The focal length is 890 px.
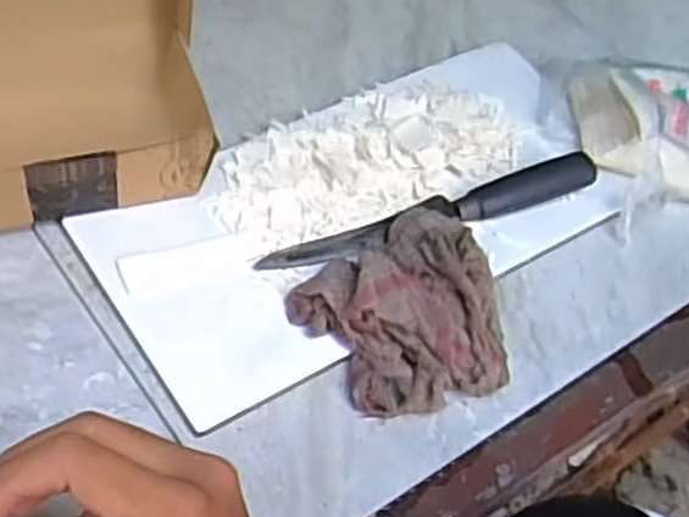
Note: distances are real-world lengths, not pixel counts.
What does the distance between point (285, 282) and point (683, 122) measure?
1.032 feet

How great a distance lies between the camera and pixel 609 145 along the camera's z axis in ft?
2.174

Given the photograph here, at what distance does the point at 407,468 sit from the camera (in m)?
0.526

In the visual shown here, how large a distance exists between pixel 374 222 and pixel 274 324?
0.104m

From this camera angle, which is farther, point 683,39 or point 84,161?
point 683,39

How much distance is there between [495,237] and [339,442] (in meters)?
0.188

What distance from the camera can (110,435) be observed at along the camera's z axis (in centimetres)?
33.2

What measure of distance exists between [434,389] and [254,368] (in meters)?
0.111

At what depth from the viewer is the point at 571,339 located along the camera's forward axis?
60.3 cm

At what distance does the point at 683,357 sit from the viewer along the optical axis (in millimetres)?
608

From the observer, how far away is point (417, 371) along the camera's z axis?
54.8 centimetres

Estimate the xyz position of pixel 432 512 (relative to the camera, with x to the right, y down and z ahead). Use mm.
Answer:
(50, 149, 513)

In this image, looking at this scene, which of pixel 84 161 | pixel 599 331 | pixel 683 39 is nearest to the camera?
pixel 84 161

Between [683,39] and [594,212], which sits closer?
[594,212]

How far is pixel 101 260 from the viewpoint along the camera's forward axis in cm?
57.0

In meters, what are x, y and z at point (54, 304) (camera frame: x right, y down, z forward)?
(-0.186, 0.029, 0.553)

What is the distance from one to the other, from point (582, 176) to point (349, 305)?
0.217 metres

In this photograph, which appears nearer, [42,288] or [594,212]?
[42,288]

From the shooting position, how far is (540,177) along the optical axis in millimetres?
645

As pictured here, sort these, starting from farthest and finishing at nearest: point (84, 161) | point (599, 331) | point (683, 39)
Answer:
point (683, 39), point (599, 331), point (84, 161)

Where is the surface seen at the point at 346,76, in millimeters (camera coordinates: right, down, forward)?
(0, -140, 708)

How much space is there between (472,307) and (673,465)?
826 millimetres

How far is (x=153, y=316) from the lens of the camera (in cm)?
54.9
